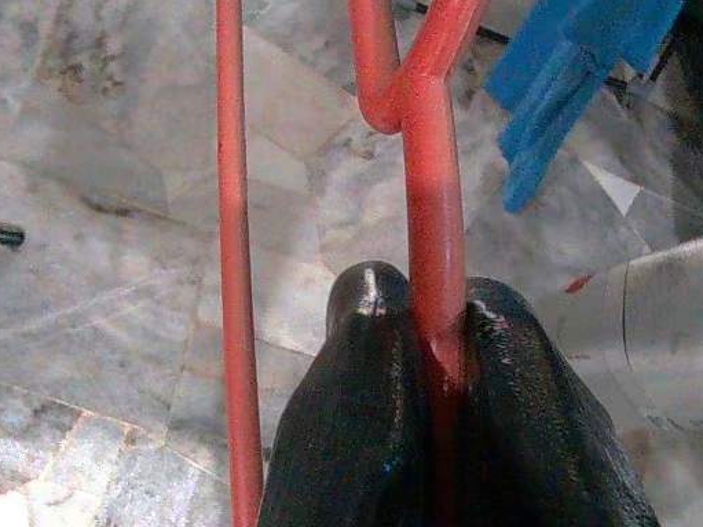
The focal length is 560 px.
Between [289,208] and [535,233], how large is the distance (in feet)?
1.400

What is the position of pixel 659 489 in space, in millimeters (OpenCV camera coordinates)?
(468, 343, 818)

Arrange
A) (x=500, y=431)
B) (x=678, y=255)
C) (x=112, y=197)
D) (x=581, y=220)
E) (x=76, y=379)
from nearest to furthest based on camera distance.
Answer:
(x=500, y=431), (x=678, y=255), (x=76, y=379), (x=112, y=197), (x=581, y=220)

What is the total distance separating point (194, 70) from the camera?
1001 mm

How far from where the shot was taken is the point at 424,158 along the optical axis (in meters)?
0.077

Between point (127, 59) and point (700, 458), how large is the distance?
1153 mm

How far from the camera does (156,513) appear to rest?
665mm

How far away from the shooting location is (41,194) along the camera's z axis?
833 mm

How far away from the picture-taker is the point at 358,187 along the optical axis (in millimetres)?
940

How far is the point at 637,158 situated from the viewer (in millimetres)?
1114

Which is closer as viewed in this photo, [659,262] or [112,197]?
[659,262]

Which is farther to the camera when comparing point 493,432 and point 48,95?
point 48,95

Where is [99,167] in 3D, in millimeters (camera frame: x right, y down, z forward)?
(-380, -146, 869)

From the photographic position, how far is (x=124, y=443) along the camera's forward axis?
2.281ft

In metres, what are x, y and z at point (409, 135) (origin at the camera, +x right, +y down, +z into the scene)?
(0.008, -0.018, 0.079)

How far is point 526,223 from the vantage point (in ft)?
3.173

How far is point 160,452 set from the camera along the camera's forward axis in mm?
697

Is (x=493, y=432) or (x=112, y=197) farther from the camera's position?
(x=112, y=197)

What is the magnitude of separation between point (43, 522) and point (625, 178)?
108.6cm

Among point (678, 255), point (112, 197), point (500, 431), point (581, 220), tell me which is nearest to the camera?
point (500, 431)

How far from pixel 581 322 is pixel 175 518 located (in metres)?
0.571

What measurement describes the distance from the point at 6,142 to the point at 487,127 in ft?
2.665

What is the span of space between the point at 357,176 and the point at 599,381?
722 mm
